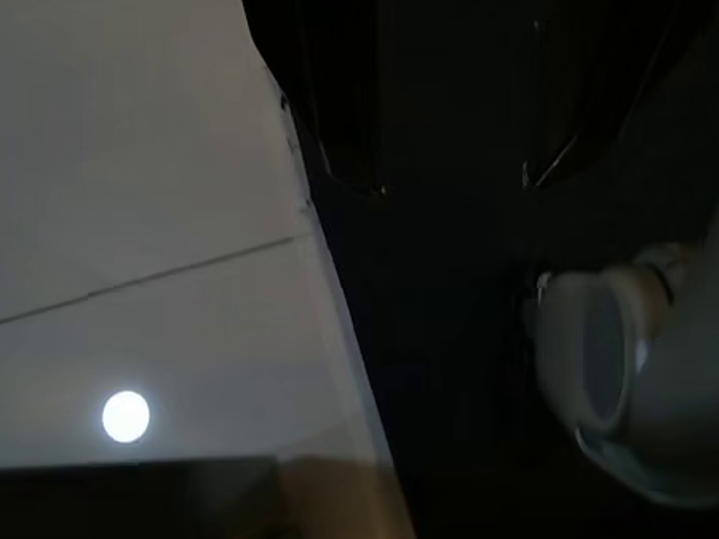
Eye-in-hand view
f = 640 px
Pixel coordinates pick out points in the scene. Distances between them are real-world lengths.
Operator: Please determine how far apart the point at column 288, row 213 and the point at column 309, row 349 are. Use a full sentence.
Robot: The Euclidean distance from the point at column 288, row 213 to the point at column 309, row 349 measures 13.8 cm.
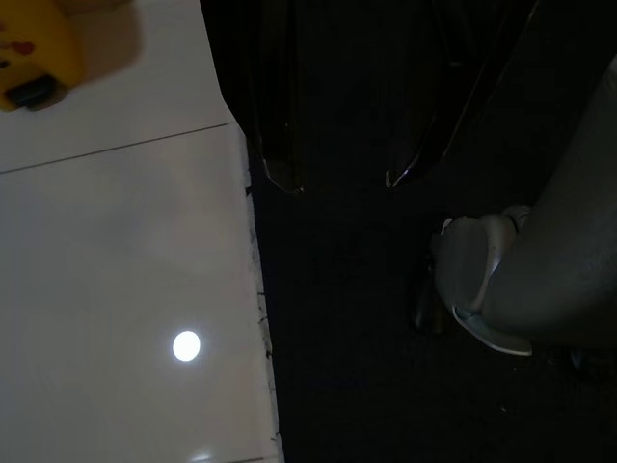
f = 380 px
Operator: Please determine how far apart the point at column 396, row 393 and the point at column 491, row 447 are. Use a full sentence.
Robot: The Euclidean distance from the point at column 396, row 393 to the point at column 491, row 447 measures 14.6 cm.
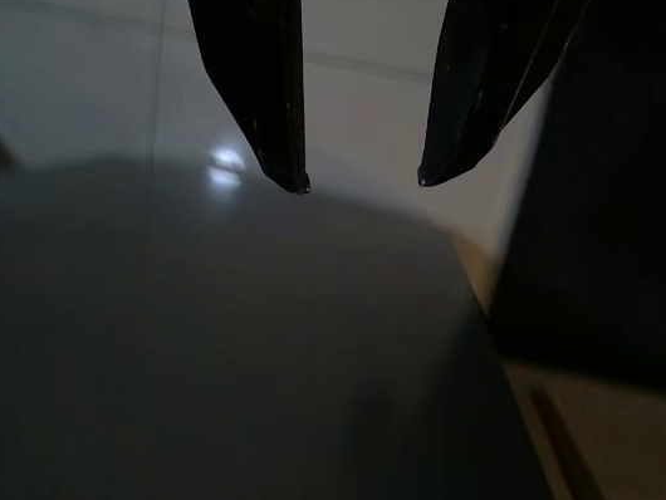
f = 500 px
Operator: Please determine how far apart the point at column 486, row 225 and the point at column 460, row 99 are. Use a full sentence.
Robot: The Euclidean distance from the point at column 486, row 225 to the point at column 460, row 99 measures 69.2 cm.
